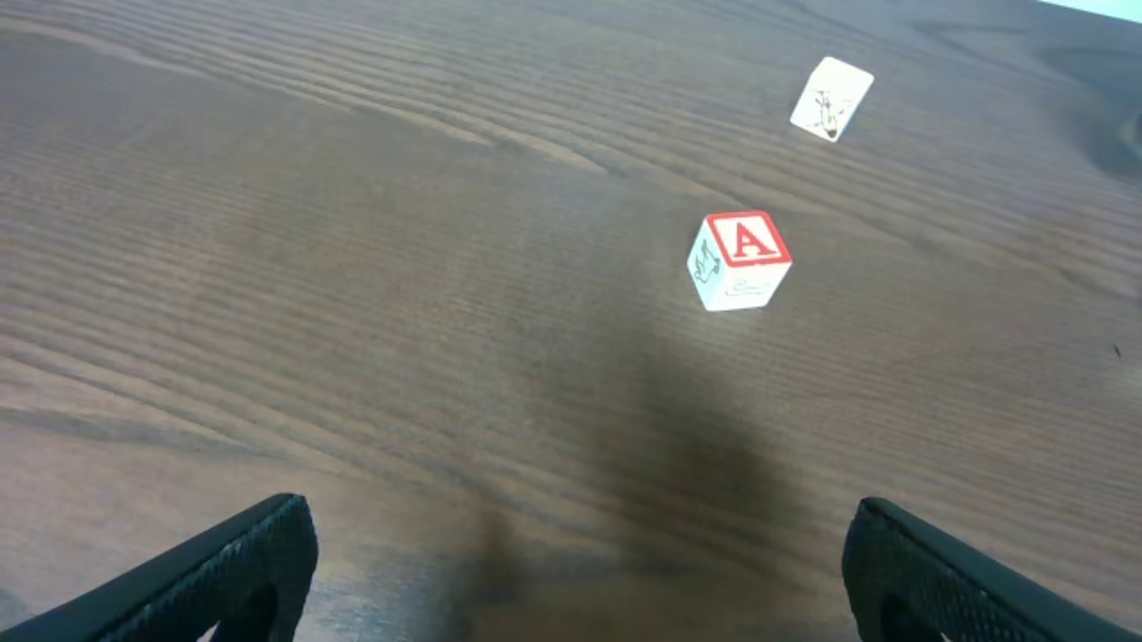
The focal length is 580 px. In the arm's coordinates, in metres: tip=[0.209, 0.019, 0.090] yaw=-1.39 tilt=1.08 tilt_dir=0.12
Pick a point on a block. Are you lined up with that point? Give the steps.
Block: at (741, 261)
Going straight down, the gripper lands at: (530, 623)
Gap right in the picture ≈ 0.075 m
Gap up in the picture ≈ 0.128 m
Picture right, in the arm's axes = (cos(yaw), sin(yaw)) = (cos(-1.39), sin(-1.39)) = (0.180, -0.984)
Picture up, in the arm's axes = (-sin(yaw), cos(yaw)) = (0.984, 0.180)
Move = gap right * picture right + gap up * picture up = 0.075 * (0.180, -0.984) + 0.128 * (0.984, 0.180) = (0.139, -0.051) m
Goal = tip + move = (0.209, 0.019) + (0.139, -0.051) = (0.348, -0.032) m
Length of the move = sqrt(0.139^2 + (-0.051)^2) = 0.148 m
Lined up (within 0.02 m)? 0.148 >= 0.02, so no
